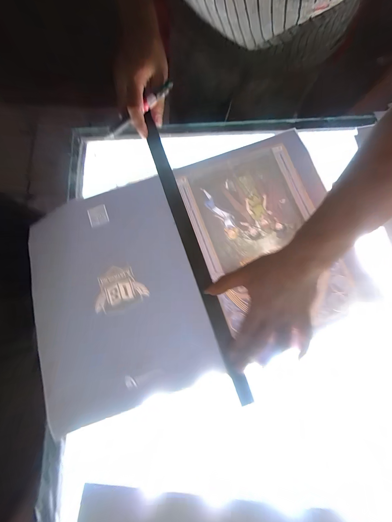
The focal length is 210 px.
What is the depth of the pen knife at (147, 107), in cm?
32.6
